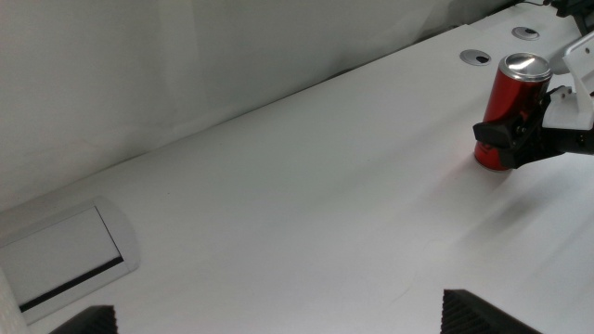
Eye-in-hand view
How far apart, point to point, are the surface at (x=187, y=262) and the surface at (x=407, y=90)? [inches]

15.0

Say which is nearer to the lens: the surface at (x=106, y=66) or the surface at (x=407, y=90).

surface at (x=106, y=66)

What's the straight distance from the surface at (x=106, y=66) over to the surface at (x=290, y=83)? [inches]

10.7

I need to know: is the surface at (x=355, y=302) over 10 in from the camera?

Yes

What's the depth to the surface at (x=187, y=262)? [inches]

17.5

